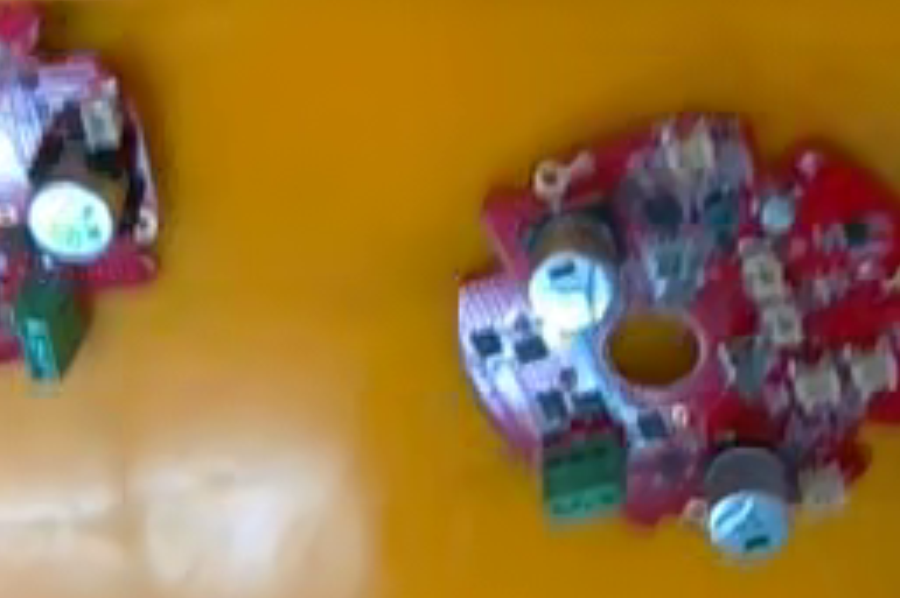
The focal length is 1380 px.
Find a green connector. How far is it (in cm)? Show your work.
Position in the image: (50, 323)
Opposite edges: (50, 271), (50, 382)
Size in the image = 382 − 271 = 111 px
Actual size ≈ 2.1 cm
Depth = focal length × actual size ÷ size in the image = 1380 × 2.1 ÷ 111 = 26.1 cm
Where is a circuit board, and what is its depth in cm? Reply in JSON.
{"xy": [796, 305], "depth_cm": 25.7}
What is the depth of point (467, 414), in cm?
28.7
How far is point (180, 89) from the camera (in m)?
0.255
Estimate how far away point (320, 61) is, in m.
0.252
